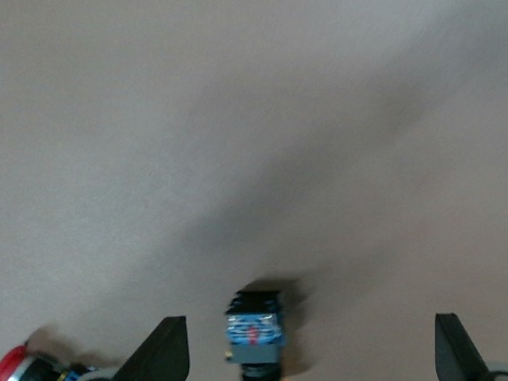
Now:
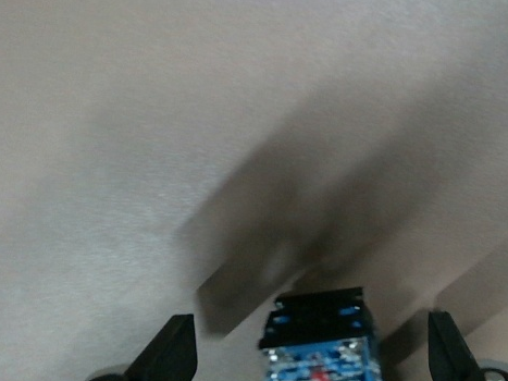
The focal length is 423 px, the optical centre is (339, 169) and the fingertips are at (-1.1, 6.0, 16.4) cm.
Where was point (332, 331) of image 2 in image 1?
[260, 310]
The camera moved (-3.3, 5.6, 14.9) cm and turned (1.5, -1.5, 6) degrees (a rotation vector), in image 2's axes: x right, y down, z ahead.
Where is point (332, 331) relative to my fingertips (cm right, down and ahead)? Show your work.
In image 1: (260, 310)
Lens distortion: too large to triangulate
Estimated depth ≈ 12.7 cm
Right of the camera = (x − centre x) × depth ÷ focal length = (332 − 339) × 12.7 ÷ 423 = -0.2 cm
Down from the camera = (y − centre y) × depth ÷ focal length = (331 − 169) × 12.7 ÷ 423 = 4.9 cm
Offset = (right, down, depth) − fingertips = (-0.2, 4.9, 12.7) − (-1.1, 6.0, 16.4) = (0.9, -1.1, -3.7) cm
Is that point where the fingertips would close? maybe
